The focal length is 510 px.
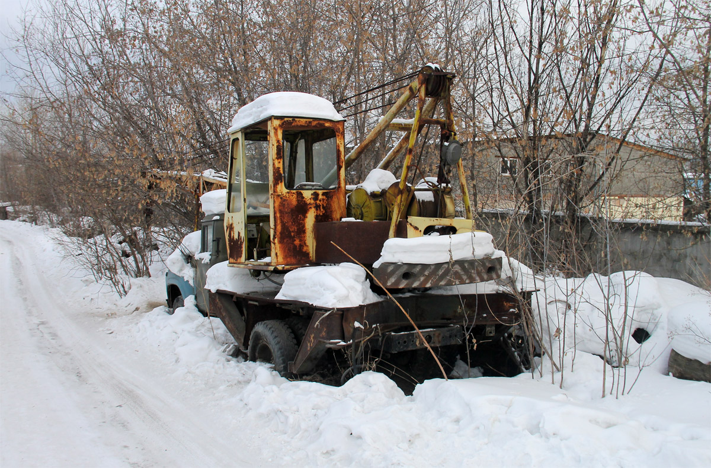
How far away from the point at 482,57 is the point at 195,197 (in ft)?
21.2

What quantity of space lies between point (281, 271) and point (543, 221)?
9.31 ft

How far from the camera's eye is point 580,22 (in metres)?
9.27

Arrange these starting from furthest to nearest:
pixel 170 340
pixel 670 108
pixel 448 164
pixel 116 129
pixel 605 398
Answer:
pixel 116 129
pixel 670 108
pixel 170 340
pixel 448 164
pixel 605 398

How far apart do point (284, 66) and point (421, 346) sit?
844 centimetres

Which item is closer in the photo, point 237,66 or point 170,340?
point 170,340

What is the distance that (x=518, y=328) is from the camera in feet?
17.6

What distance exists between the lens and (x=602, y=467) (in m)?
2.85

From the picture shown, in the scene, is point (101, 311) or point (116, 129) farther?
point (116, 129)

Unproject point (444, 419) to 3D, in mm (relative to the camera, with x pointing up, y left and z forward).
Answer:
(-1331, -637, 3662)

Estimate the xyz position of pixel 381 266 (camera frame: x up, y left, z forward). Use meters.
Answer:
(-0.28, -0.22, 4.31)

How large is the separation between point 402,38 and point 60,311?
8867 millimetres

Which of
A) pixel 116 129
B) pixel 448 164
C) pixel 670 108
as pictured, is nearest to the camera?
pixel 448 164

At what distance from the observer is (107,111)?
11.7 metres

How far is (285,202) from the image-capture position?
5.15m

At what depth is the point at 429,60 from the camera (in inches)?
411

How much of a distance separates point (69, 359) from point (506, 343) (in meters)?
5.36

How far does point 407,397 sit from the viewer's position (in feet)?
13.8

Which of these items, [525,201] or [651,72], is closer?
[525,201]

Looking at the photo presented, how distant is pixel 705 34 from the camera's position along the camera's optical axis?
8.48 metres

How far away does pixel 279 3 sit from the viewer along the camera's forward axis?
36.1 ft

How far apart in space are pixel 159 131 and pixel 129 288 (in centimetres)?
361

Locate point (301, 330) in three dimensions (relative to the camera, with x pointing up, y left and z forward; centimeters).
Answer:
(-105, 58, 554)
